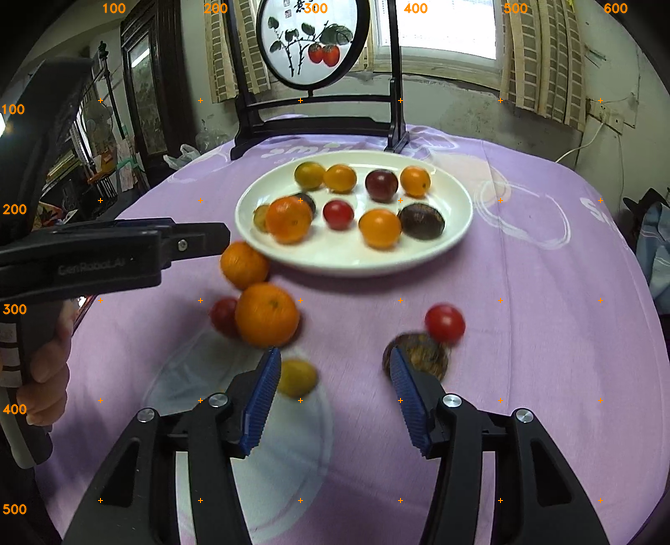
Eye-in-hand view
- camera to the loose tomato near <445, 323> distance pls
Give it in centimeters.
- 15.8 centimetres
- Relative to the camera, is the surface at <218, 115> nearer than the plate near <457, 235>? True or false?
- False
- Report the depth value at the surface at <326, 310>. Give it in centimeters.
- 19.9 centimetres
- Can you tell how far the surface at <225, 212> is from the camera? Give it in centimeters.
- 31.7 centimetres
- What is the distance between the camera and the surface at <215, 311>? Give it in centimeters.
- 18.1 centimetres
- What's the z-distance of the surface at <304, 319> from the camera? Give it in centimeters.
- 19.6 centimetres
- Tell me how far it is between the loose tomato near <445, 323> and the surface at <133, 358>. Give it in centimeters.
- 26.5 centimetres
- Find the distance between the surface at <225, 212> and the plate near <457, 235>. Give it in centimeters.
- 28.4 centimetres
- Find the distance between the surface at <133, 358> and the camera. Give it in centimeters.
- 17.7 centimetres
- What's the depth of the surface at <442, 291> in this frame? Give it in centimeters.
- 20.3 centimetres
